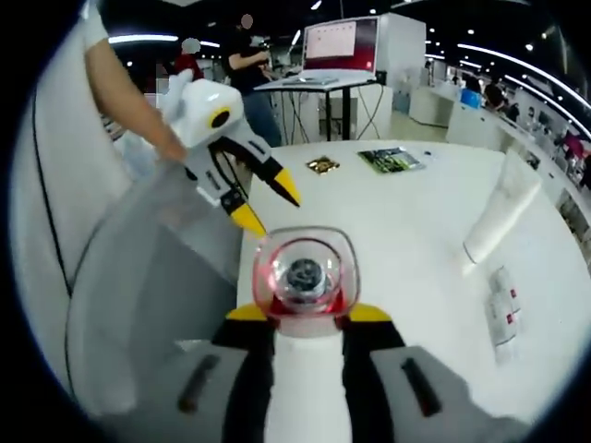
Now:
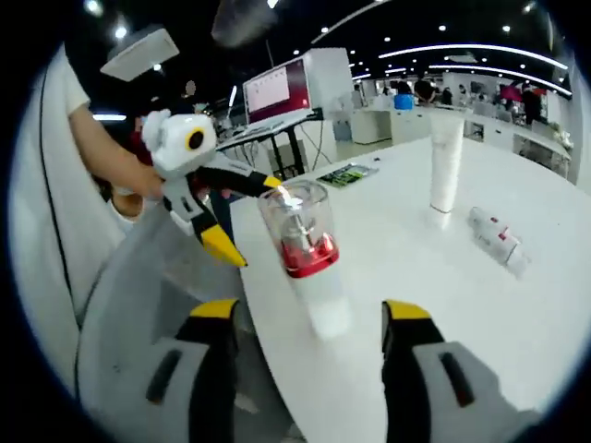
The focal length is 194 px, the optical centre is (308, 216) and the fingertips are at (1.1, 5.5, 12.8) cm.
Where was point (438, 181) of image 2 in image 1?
[484, 224]
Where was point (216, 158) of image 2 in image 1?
[240, 130]
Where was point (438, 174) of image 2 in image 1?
[487, 218]
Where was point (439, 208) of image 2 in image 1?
[470, 252]
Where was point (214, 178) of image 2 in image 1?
[235, 152]
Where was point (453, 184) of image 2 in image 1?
[497, 238]
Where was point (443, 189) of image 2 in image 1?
[484, 236]
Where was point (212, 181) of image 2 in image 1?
[234, 152]
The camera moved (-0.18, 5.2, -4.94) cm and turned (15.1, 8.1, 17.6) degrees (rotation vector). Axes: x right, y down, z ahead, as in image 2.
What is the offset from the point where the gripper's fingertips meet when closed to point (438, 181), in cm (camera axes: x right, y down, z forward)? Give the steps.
In image 1: (484, 224)
Lens distortion: too large to triangulate
Estimated depth ≈ 25.1 cm
Right of the camera ≈ 20.3 cm
Down from the camera ≈ -5.5 cm
From the fingertips = (right, down, depth) - fingertips = (20.3, -5.5, 25.1) - (1.1, 5.5, 12.8) = (19.2, -11.0, 12.3) cm
If I closed now, would that point be between the fingertips? no
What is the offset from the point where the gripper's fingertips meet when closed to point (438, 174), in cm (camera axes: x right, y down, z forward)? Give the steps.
In image 1: (487, 218)
Lens distortion: too large to triangulate
Estimated depth ≈ 24.6 cm
Right of the camera ≈ 20.0 cm
Down from the camera ≈ -6.4 cm
From the fingertips = (right, down, depth) - fingertips = (20.0, -6.4, 24.6) - (1.1, 5.5, 12.8) = (18.9, -11.9, 11.8) cm
If I closed now, would that point be between the fingertips? no
